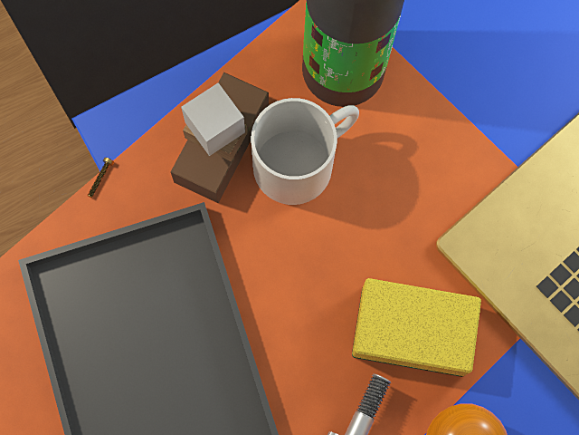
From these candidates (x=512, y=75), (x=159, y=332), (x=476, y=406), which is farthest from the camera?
(x=512, y=75)

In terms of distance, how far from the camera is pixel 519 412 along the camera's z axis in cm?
95.9

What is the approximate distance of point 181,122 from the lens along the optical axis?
1030 mm

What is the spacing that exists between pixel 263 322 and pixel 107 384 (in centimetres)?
16.3

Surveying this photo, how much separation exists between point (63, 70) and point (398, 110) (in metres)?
0.65

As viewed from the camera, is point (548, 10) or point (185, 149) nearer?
point (185, 149)

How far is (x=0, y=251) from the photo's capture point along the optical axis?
1638 mm

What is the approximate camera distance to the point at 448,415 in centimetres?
90.3

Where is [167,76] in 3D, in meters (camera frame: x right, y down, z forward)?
(-0.128, -0.149, 1.044)

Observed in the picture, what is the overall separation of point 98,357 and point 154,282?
0.09 meters

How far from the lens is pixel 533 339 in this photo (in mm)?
965

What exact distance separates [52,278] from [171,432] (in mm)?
194

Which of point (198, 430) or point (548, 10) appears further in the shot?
point (548, 10)

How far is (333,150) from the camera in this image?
3.055 ft

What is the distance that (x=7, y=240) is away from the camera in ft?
5.39

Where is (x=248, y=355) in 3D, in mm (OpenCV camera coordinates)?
(-39, 132, 948)

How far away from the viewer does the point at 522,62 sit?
3.455 feet
